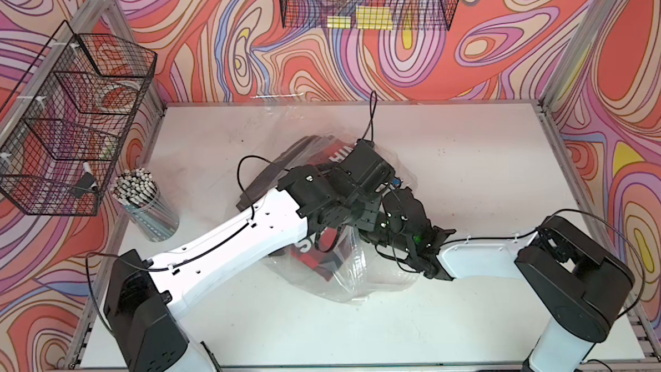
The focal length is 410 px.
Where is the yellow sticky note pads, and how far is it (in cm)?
(365, 19), 84.7 cm
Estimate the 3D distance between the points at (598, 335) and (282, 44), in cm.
93.1
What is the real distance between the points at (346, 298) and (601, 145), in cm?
75.7
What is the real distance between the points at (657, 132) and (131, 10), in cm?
123.4
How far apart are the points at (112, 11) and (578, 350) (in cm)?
113.8
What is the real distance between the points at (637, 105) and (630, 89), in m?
0.044
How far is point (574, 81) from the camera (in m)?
1.148
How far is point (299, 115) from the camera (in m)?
1.205
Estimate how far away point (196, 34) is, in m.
1.087
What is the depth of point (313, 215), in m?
0.502
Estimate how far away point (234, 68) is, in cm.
117.6
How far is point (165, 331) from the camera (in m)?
0.397
